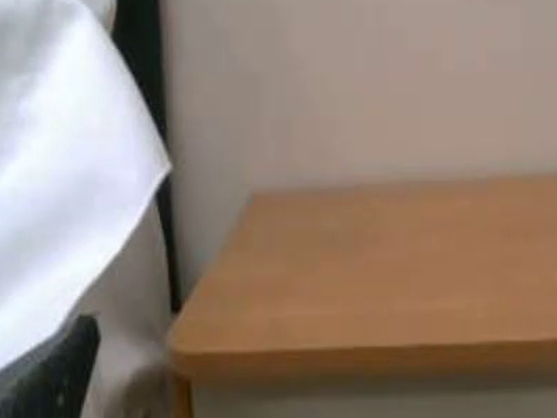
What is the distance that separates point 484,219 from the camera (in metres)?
0.571

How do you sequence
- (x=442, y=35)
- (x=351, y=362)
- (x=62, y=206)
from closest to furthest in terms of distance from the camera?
(x=62, y=206), (x=351, y=362), (x=442, y=35)

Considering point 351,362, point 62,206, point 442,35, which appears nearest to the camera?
point 62,206

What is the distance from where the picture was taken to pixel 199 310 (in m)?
0.477

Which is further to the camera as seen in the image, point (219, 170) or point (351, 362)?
point (219, 170)

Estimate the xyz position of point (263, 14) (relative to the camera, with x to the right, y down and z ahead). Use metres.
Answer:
(-0.014, -0.150, 0.720)

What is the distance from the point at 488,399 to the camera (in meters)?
0.418

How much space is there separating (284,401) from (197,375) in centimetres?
5.7

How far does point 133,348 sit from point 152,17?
0.303 meters

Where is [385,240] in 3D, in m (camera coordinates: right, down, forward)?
(0.088, 0.020, 0.552)

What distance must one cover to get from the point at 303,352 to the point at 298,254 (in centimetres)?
13.7

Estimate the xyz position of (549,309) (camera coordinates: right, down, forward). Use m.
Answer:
(0.172, 0.048, 0.420)

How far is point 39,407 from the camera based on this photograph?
10.2 cm

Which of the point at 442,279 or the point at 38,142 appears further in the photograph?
the point at 442,279

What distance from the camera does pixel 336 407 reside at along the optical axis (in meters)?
0.434

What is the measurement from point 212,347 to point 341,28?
1.195ft

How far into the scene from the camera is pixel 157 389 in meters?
0.537

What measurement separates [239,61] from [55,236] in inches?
22.90

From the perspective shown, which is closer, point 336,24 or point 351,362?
point 351,362

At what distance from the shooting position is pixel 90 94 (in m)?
0.167

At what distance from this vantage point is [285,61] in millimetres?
725

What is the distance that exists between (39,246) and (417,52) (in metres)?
0.592

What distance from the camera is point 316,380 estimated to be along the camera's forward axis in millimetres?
431
